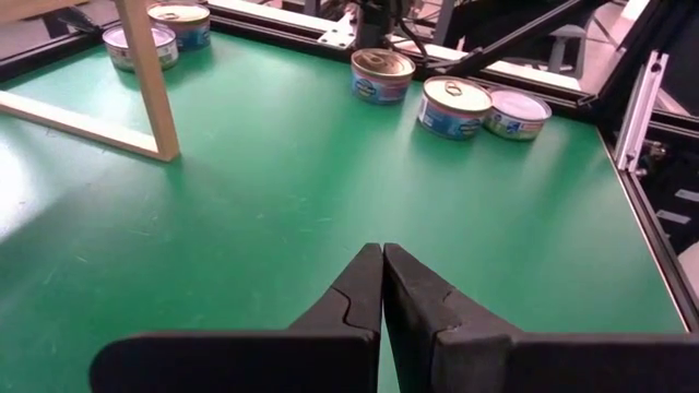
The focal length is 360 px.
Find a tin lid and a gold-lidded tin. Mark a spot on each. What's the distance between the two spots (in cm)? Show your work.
Tin lid: at (452, 92), depth ≈ 44.9 cm
Gold-lidded tin: at (520, 114), depth ≈ 44.6 cm
Offset across the image ≈ 9.0 cm
Depth offset = 44.9 − 44.6 = 0.3 cm
Straight-line distance = √(offset across the image² + depth offset²) = √(9.0² + 0.3²) = 9.0 cm
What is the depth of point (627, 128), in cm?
44.9
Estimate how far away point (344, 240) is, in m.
0.299
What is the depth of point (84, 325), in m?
0.222
